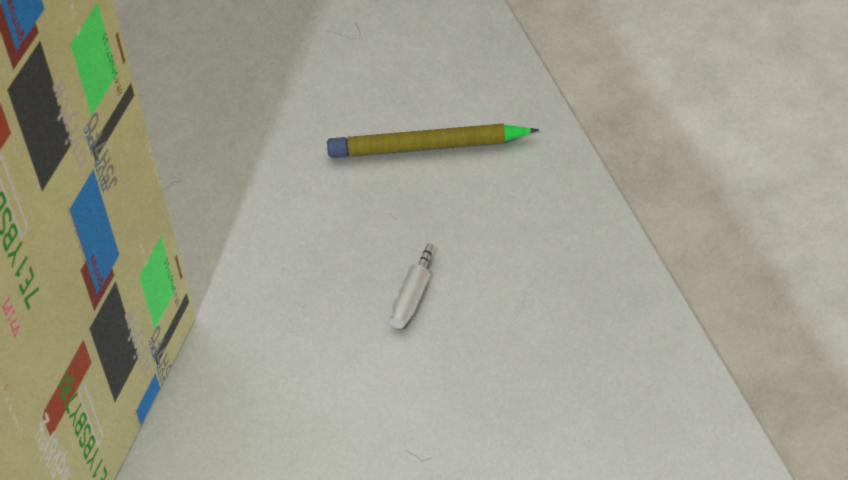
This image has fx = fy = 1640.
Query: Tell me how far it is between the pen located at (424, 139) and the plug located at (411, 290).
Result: 8.1 cm
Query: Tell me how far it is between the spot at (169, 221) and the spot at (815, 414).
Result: 85.8 cm
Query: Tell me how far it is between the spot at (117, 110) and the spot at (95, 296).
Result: 6.1 cm
